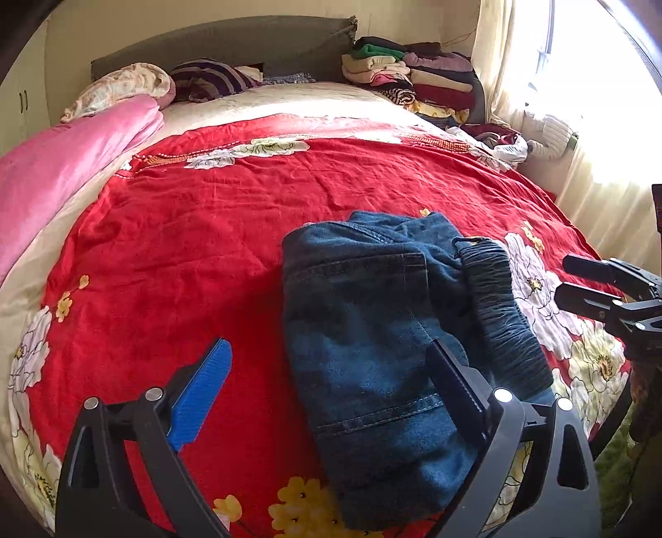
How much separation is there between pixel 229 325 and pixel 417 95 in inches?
71.74

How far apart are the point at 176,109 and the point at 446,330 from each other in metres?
1.372

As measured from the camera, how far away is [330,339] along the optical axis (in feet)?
0.441

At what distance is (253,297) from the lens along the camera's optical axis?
182 millimetres

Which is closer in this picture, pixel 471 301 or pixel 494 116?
pixel 471 301

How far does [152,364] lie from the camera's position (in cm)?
13.5

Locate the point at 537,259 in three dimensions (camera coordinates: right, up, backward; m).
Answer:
(0.272, 0.017, -0.246)

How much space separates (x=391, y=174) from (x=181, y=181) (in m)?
0.302

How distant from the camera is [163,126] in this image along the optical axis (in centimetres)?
65.5

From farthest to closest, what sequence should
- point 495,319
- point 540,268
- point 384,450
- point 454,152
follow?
point 454,152 → point 540,268 → point 495,319 → point 384,450

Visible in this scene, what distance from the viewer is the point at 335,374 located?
0.396 feet

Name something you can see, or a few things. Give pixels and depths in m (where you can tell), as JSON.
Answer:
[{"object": "grey headboard", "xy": [224, 42]}, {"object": "curtain", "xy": [600, 199]}, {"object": "pink quilt", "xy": [62, 174]}, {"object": "red floral bedspread", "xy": [186, 232], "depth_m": 0.223}]

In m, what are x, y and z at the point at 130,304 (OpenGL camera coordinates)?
(-0.165, -0.026, -0.164)

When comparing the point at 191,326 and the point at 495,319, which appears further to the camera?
the point at 191,326

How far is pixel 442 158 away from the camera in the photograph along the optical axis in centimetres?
40.5

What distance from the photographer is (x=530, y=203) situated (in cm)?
36.3

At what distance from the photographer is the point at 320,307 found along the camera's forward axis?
14.4 cm

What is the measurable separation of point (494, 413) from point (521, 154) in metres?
1.646
